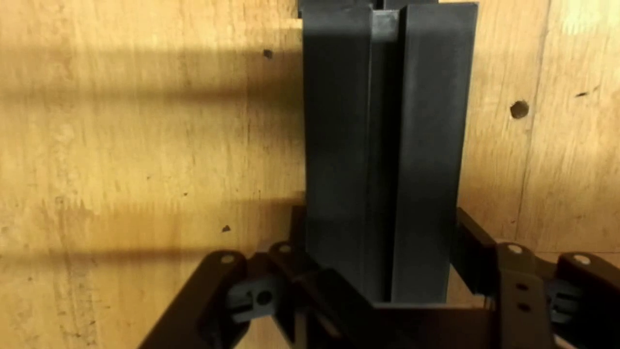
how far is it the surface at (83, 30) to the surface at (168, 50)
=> 39 millimeters
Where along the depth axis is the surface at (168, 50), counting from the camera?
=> 172 millimeters
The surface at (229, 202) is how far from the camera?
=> 189 millimeters
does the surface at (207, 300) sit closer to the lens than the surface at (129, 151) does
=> yes
